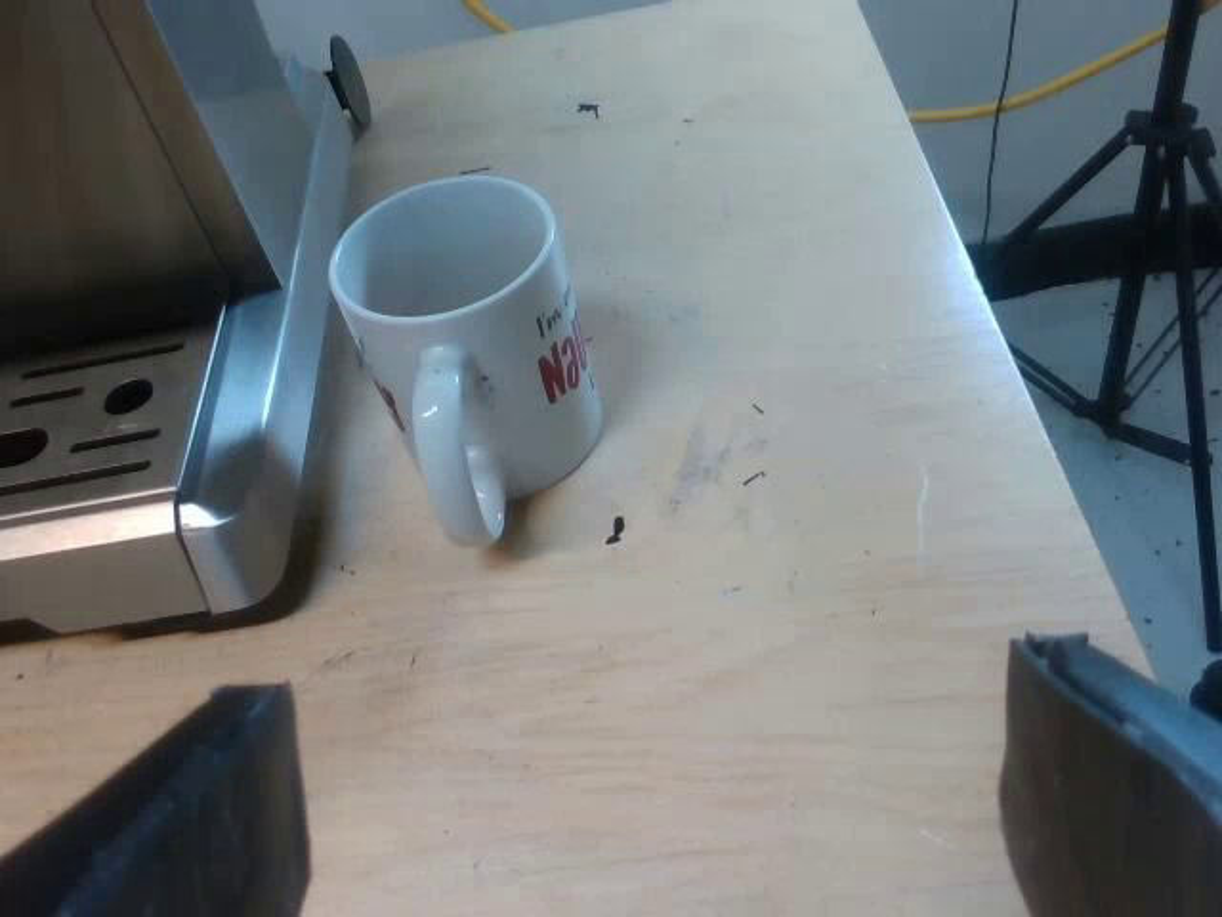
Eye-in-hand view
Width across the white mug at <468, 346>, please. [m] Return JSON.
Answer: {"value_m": 0.076}
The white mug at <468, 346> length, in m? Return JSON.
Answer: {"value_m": 0.122}
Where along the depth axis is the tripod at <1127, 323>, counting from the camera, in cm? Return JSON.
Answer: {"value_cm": 128.3}
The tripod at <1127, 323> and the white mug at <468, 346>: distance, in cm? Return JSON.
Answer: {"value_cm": 108.0}
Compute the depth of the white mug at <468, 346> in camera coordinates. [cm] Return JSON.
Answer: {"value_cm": 39.2}
